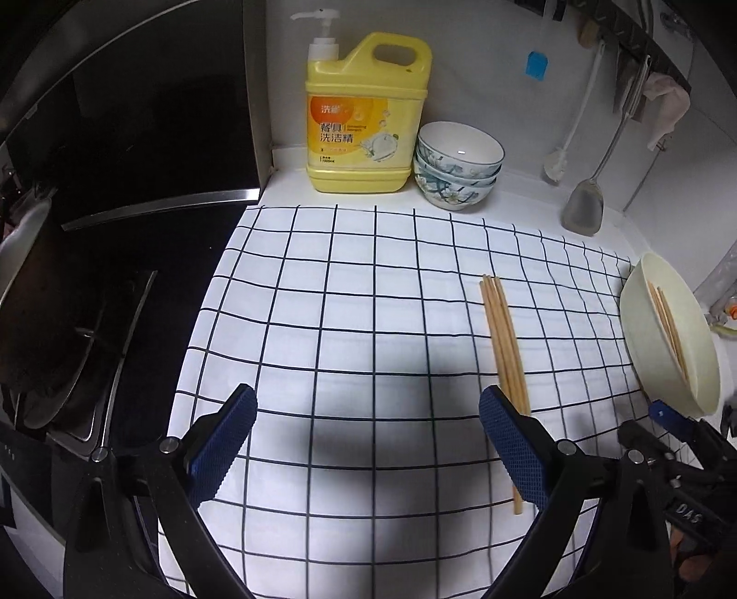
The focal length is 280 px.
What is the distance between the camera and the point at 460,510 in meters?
0.167

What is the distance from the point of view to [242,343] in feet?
0.731

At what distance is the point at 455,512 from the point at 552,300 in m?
0.262

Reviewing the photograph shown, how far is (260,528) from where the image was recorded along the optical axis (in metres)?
0.147

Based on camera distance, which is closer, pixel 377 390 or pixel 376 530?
pixel 376 530

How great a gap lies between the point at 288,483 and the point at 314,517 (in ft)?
0.105

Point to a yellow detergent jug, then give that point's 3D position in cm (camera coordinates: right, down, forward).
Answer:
(365, 115), at (-0.3, -21.6, 26.4)

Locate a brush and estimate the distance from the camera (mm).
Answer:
(555, 167), 367 mm

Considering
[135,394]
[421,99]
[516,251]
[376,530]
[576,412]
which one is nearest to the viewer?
[376,530]

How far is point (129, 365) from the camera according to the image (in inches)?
8.02

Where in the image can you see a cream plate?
(663, 341)

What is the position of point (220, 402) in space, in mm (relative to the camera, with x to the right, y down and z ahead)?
(-115, 74, 189)

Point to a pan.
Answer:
(69, 300)

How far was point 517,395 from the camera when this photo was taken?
22.3 cm

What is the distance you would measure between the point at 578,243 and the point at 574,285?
0.086 metres

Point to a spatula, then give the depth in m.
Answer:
[584,210], 0.352 m

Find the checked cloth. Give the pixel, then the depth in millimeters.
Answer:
(349, 322), 253 millimeters

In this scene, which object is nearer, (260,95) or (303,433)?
(303,433)

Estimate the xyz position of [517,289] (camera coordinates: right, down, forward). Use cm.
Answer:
(17.4, -2.2, 29.7)

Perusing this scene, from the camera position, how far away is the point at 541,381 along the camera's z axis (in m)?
0.235

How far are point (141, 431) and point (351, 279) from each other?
0.841ft

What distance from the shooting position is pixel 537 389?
231 millimetres

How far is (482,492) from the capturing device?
0.577 feet
